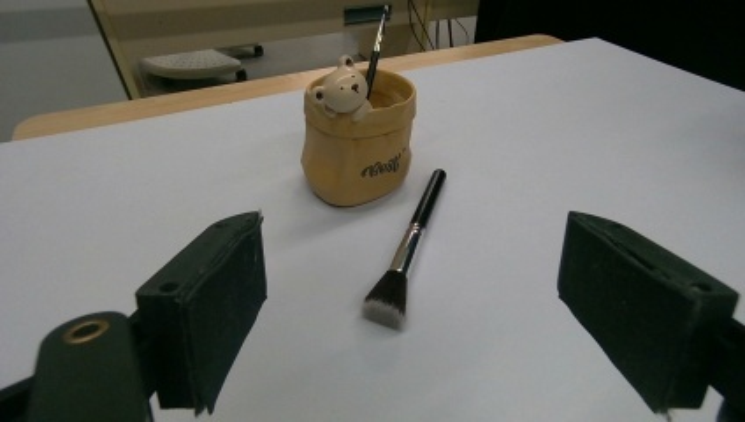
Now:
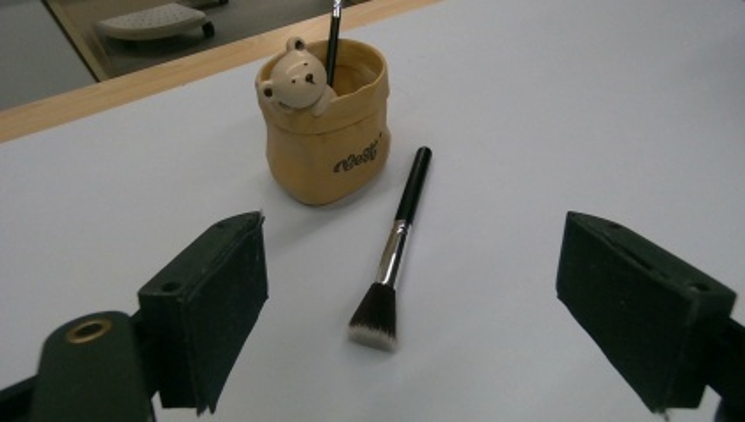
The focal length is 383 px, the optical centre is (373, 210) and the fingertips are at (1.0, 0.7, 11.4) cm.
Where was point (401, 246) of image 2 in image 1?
[414, 245]
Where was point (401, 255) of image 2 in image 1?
[414, 253]
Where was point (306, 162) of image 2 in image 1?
[338, 164]
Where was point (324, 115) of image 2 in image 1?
[361, 121]
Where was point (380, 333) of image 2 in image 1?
[392, 308]
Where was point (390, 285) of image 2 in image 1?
[404, 274]
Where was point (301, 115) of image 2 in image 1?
[342, 119]
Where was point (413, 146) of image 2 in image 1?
[430, 168]
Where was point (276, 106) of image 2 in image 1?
[322, 109]
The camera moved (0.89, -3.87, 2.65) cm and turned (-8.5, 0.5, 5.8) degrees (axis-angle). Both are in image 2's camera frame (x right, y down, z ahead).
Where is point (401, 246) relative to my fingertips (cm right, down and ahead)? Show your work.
Same point in image 1: (414, 245)
Lens distortion: small
With the camera's turn undone = (414, 245) rotated by (8.5, -0.5, -5.8) degrees = (411, 184)
Disparity in y = 184 - 246 = -62 px
Pixels from centre = 184 - 210 = -26 px
Depth = (focal length · move down - pixels from centre · move ahead) / disparity = (383 · (-3.87) - (-26) · 2.65) / (-62) = (-1482.21 - (-68.9)) / (-62) = -1413.31 / (-62) = 22.8 cm
Right of the camera = (x - centre x) · depth / focal length = (401 - 373) · 22.8 / 383 = 1.7 cm
Down from the camera = (y - centre y) · depth / focal length = (246 - 210) · 22.8 / 383 = 2.1 cm
From the fingertips = (right, down, depth) - fingertips = (1.7, 2.1, 22.8) - (1.0, 0.7, 11.4) = (0.7, 1.4, 11.4) cm
If I closed now, would that point be between the fingertips? no
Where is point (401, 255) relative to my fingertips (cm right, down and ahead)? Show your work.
Same point in image 1: (414, 253)
Lens distortion: small
With the camera's turn undone = (414, 253) rotated by (8.5, -0.5, -5.8) degrees = (412, 192)
Disparity in y = 192 - 255 = -63 px
Pixels from centre = 192 - 210 = -18 px
Depth = (focal length · move down - pixels from centre · move ahead) / disparity = (383 · (-3.87) - (-18) · 2.65) / (-63) = (-1482.21 - (-47.7)) / (-63) = -1434.51 / (-63) = 22.8 cm
Right of the camera = (x - centre x) · depth / focal length = (401 - 373) · 22.8 / 383 = 1.7 cm
Down from the camera = (y - centre y) · depth / focal length = (255 - 210) · 22.8 / 383 = 2.7 cm
From the fingertips = (right, down, depth) - fingertips = (1.7, 2.7, 22.8) - (1.0, 0.7, 11.4) = (0.7, 2.0, 11.4) cm
If I closed now, would that point be between the fingertips? no
